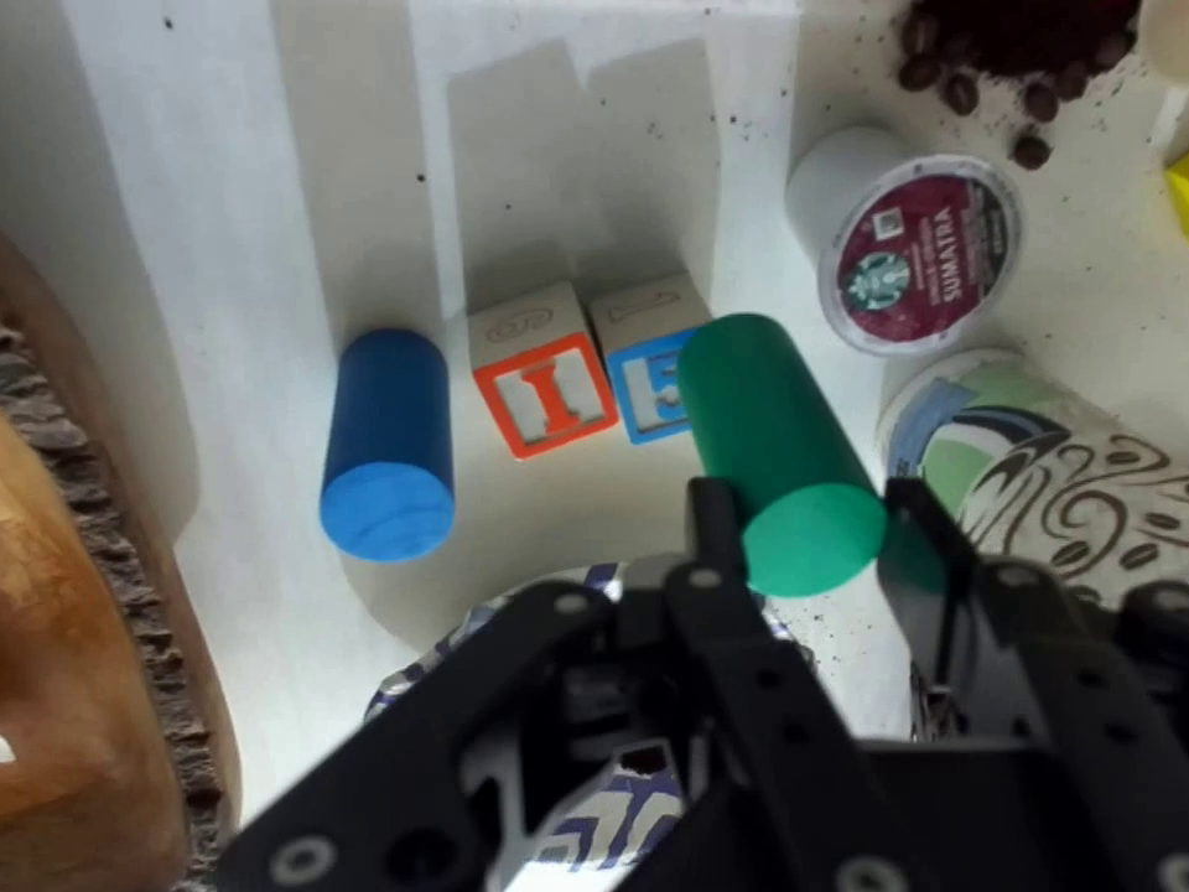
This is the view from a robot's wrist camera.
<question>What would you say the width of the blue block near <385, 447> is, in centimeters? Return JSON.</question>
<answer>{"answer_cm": 2.7}</answer>
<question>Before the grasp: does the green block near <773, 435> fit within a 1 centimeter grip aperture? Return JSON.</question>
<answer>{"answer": false}</answer>
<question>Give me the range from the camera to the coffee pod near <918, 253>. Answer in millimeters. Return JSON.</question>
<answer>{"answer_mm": 204}</answer>
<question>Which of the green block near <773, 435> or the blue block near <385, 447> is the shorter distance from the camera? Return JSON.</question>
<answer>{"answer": "green block"}</answer>
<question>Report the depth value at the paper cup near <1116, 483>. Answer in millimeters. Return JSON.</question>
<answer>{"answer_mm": 212}</answer>
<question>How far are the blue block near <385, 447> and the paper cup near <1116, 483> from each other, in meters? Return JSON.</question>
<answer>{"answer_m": 0.167}</answer>
